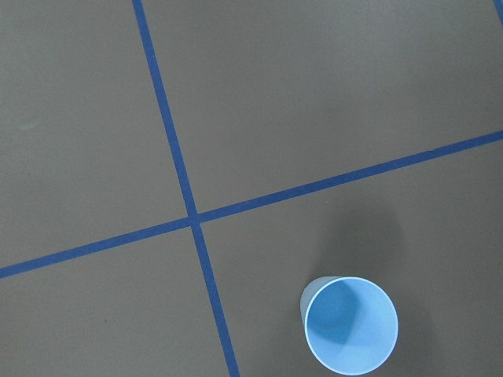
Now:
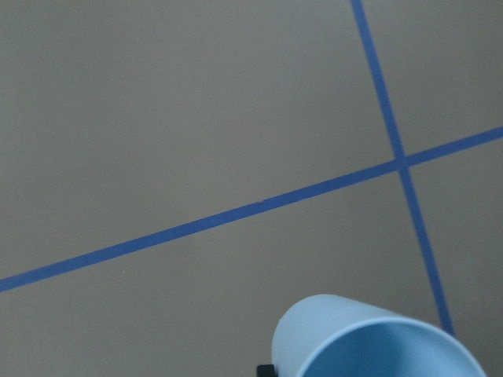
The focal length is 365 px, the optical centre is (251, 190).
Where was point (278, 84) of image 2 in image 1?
[441, 61]
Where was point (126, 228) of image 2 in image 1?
[328, 168]
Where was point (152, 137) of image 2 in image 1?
[347, 99]
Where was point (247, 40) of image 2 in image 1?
[416, 28]
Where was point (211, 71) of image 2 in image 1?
[389, 50]
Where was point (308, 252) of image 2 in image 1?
[469, 191]
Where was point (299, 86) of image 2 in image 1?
[457, 63]
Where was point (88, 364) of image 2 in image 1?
[300, 273]
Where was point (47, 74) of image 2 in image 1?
[269, 51]
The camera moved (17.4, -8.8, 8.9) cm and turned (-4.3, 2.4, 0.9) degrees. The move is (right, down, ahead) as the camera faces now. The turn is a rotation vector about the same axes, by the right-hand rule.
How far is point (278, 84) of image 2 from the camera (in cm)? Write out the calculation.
Same point in image 1: (441, 61)
Lens distortion: small
Without the rotation = (441, 61) rotated by (4.3, -2.4, -0.9) degrees = (425, 29)
Shift in x = 425 - 278 = 147 px
Pixels from centre = 425 - 251 = 174 px
Depth = (focal length * move right - pixels from centre * move ahead) / shift = (365 * 17.4 - 174 * 8.9) / 147 = (6351 - 1548.6) / 147 = 4802.4 / 147 = 32.7 cm
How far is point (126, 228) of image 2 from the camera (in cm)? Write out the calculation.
Same point in image 1: (328, 168)
Lens distortion: small
Without the rotation = (328, 168) rotated by (4.3, -2.4, -0.9) degrees = (312, 140)
Shift in x = 312 - 126 = 186 px
Pixels from centre = 312 - 251 = 61 px
Depth = (focal length * move right - pixels from centre * move ahead) / shift = (365 * 17.4 - 61 * 8.9) / 186 = (6351 - 542.9) / 186 = 5808.1 / 186 = 31.2 cm
